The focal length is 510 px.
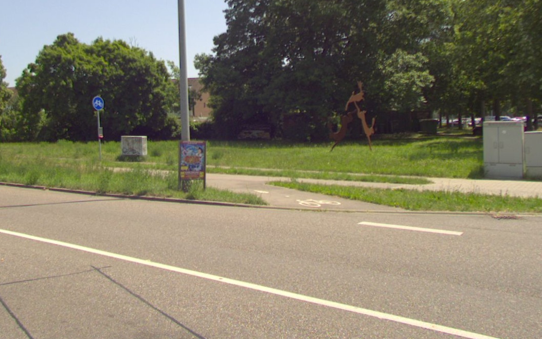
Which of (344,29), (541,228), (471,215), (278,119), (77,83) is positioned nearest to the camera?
(541,228)

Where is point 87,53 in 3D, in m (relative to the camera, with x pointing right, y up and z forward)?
(-17.29, 10.62, 45.93)

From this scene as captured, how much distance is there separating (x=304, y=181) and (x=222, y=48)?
30.5m

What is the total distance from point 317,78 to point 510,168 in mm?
21954

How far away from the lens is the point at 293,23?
3833cm

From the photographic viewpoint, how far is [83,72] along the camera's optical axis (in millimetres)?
42842

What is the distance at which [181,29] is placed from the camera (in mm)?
11563

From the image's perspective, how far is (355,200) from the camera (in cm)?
1117

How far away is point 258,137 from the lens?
53724mm

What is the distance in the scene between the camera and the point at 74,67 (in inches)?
1683

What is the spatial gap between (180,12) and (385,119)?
1518 inches

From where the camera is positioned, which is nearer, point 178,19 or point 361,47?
point 178,19

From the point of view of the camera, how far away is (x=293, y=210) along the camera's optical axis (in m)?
9.98

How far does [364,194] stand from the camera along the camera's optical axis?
1171 centimetres

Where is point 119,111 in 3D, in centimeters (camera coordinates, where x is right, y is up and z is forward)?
(-1394, 511, 4564)

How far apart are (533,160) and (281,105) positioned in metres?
22.8

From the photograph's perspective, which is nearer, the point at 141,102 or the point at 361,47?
the point at 361,47

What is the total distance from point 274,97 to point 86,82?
17826 mm

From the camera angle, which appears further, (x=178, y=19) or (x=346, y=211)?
(x=178, y=19)

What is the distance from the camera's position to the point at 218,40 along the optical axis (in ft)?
139

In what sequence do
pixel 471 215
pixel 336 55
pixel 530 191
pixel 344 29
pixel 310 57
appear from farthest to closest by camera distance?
1. pixel 336 55
2. pixel 344 29
3. pixel 310 57
4. pixel 530 191
5. pixel 471 215

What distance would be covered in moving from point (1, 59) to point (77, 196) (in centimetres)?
5541

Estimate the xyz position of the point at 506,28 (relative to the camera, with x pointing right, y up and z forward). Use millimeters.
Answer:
(10275, 6139, 24143)
